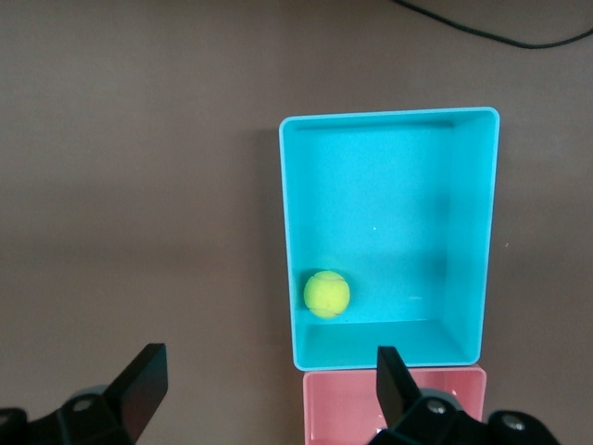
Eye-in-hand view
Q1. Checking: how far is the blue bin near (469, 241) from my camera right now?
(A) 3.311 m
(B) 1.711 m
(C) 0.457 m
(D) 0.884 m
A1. C

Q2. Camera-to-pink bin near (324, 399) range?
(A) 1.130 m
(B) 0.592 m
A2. B

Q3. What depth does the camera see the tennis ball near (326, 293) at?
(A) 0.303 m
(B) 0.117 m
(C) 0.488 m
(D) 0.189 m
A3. C

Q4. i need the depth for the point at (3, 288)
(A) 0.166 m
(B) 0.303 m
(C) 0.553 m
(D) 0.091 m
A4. C

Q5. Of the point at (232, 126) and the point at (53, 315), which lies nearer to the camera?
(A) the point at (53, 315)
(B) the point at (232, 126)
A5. B

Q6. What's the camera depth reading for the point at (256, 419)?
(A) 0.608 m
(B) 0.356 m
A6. A

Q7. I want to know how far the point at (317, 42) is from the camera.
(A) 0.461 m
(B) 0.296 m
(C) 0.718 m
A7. A

